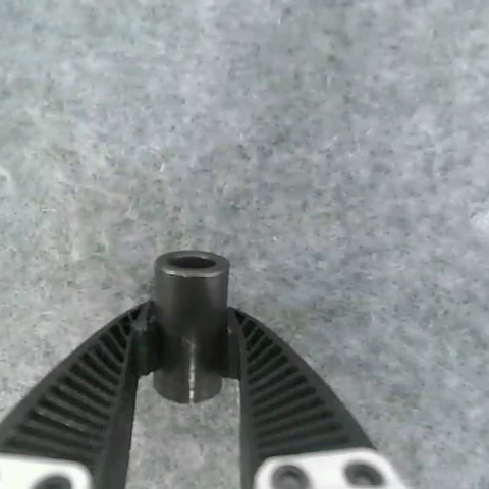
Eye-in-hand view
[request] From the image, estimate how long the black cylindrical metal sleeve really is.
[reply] 0.040 meters.
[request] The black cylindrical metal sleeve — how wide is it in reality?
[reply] 0.017 meters.
